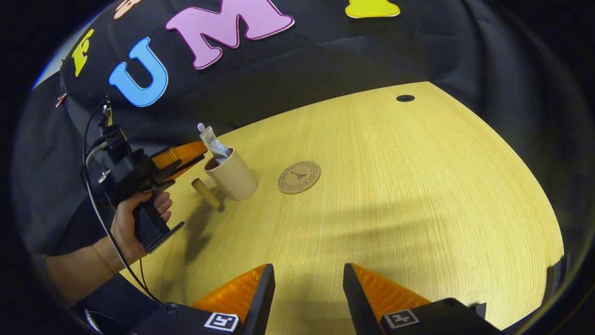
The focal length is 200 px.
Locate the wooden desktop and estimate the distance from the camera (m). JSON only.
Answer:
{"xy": [414, 200], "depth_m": 0.233}

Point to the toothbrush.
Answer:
(202,128)

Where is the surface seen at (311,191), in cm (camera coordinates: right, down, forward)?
(2.3, 4.8, 33.7)

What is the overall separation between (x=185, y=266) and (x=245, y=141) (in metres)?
0.477

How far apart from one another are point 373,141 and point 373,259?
10.45 inches

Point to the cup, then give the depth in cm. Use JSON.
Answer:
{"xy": [235, 177], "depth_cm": 38.6}

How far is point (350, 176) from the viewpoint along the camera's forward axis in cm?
32.7

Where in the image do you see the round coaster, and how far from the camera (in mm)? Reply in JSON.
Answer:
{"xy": [299, 177], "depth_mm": 385}

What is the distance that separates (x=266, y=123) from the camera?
694mm

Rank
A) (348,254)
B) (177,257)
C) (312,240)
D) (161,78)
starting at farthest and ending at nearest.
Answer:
(161,78)
(177,257)
(312,240)
(348,254)

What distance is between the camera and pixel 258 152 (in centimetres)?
54.6

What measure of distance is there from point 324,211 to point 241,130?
23.21 inches

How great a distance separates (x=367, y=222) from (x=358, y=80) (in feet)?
1.755

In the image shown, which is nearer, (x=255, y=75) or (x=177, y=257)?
(x=177, y=257)

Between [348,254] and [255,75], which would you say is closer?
[348,254]

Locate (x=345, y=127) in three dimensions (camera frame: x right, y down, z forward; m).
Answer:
(0.116, -0.112, 0.467)

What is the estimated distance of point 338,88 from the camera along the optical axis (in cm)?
60.6

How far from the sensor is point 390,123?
0.405 m

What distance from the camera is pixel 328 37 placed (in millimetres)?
457

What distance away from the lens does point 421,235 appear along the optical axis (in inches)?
7.47

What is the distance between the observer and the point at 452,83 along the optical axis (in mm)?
445
